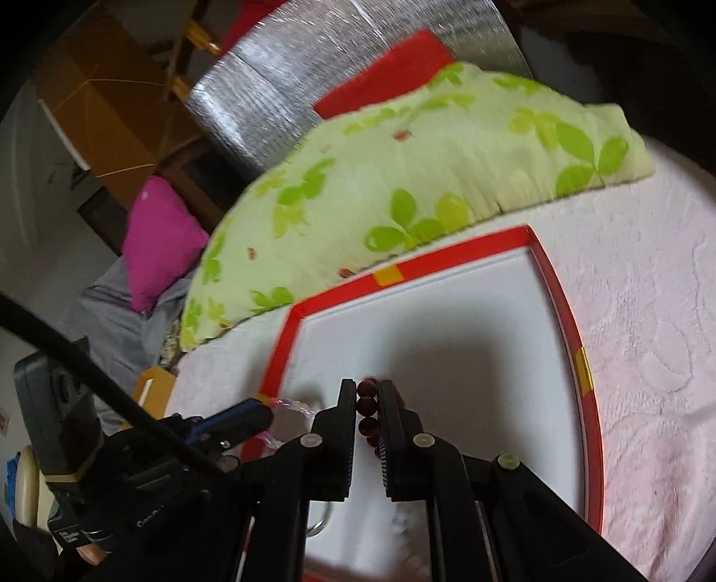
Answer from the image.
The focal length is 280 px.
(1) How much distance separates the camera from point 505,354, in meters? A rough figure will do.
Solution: roughly 0.17 meters
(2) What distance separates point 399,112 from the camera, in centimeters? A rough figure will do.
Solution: roughly 39 centimeters
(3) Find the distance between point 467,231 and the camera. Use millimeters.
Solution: roughly 265 millimeters
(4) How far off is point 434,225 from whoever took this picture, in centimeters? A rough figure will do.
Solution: roughly 27 centimeters
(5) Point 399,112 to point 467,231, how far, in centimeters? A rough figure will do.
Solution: roughly 31 centimeters
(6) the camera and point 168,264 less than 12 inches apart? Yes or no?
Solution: no
